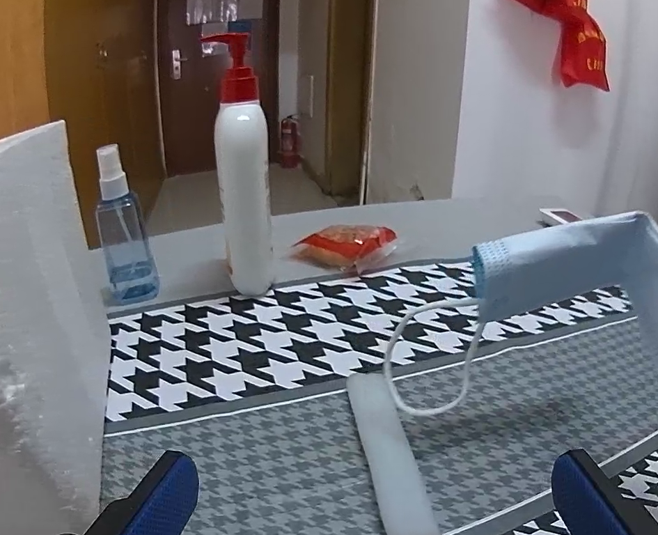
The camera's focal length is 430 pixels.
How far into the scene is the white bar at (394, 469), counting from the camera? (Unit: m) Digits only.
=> 0.176
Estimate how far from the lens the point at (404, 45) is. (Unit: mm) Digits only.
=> 1562
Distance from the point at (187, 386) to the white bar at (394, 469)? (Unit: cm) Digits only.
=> 13.5
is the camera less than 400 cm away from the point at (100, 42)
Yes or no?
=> Yes
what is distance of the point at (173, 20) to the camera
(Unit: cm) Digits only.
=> 302.9
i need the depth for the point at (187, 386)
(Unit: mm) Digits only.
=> 243
